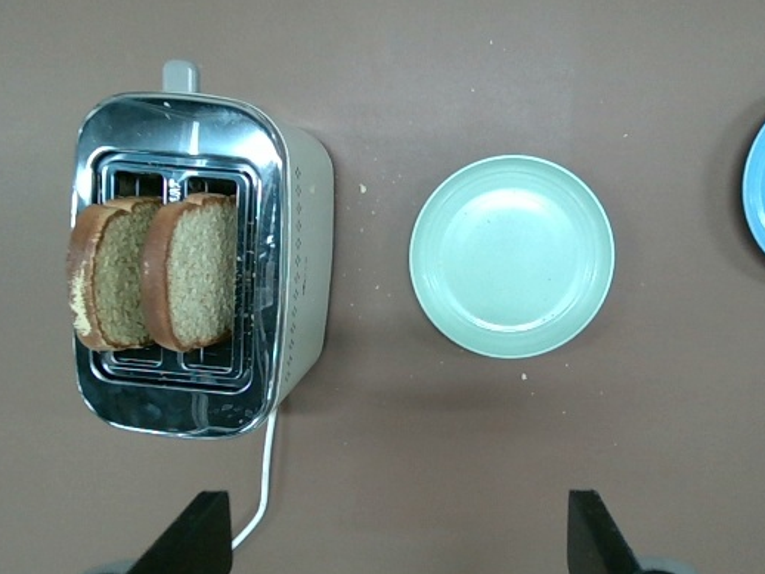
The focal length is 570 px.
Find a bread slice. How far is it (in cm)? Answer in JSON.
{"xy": [110, 232], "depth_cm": 36.8}
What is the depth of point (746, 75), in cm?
55.0
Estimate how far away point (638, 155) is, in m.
0.56
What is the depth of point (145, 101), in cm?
38.7
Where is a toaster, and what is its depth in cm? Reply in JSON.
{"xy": [169, 143], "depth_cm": 39.0}
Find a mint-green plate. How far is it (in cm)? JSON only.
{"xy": [513, 251], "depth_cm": 57.3}
